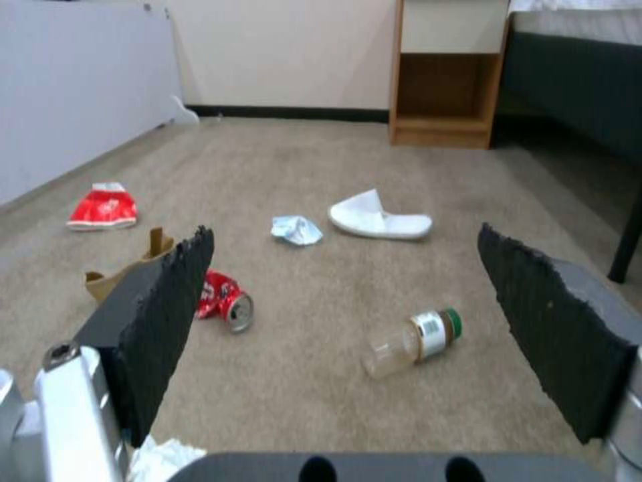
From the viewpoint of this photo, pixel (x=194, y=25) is 165.7 cm away.
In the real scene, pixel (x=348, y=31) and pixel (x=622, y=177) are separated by 116.7 cm, point to point.
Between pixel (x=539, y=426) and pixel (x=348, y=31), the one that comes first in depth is pixel (x=539, y=426).
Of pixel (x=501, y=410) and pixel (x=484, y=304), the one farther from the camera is pixel (x=484, y=304).
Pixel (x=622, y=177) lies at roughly 110.1 cm from the camera.
